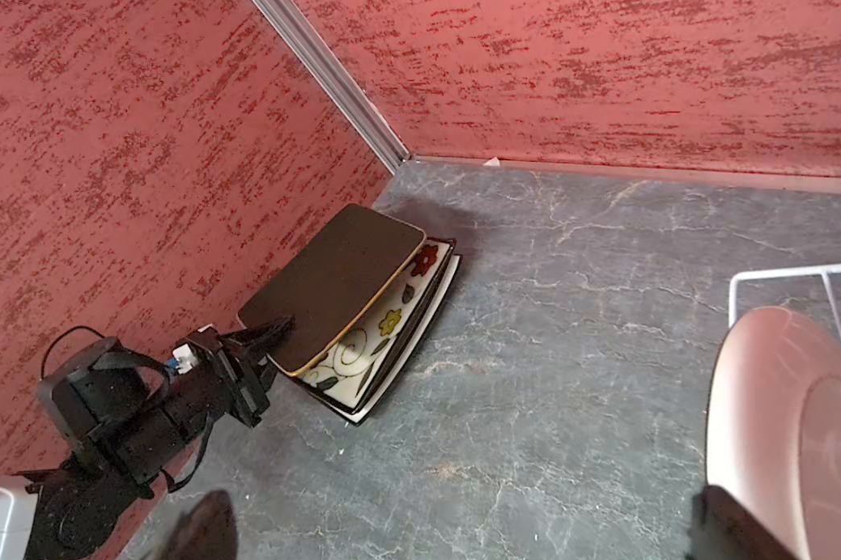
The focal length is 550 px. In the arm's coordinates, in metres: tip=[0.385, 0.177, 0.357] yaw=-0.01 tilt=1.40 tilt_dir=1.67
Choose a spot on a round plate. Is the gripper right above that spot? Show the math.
Round plate: pixel (805, 455)
Spot straight below the gripper: below the picture
Offset right in the picture ≈ 0.066 m
Offset up in the picture ≈ 0.073 m
Picture right, in the arm's axes = (cos(yaw), sin(yaw)) = (cos(-0.01), sin(-0.01)) = (1.000, -0.010)
Picture up, in the arm's axes = (-sin(yaw), cos(yaw)) = (0.010, 1.000)
Move = offset right * picture right + offset up * picture up = 0.066 * (1.000, -0.010) + 0.073 * (0.010, 1.000) = (0.067, 0.072) m
Target = tip + move = (0.385, 0.177) + (0.067, 0.072) = (0.452, 0.249) m
Length of the move = sqrt(0.067^2 + 0.072^2) = 0.098 m
Lined up (within 0.02 m)? 0.098 >= 0.02, so no
